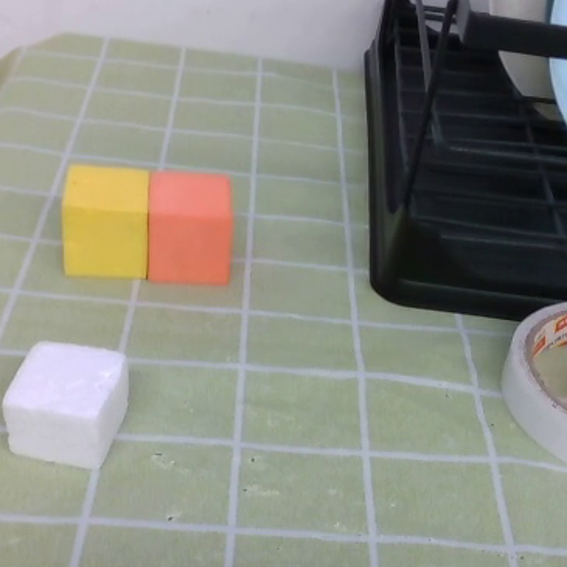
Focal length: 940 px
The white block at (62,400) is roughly 4.2 centimetres across.
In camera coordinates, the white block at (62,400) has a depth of 31.8 centimetres.
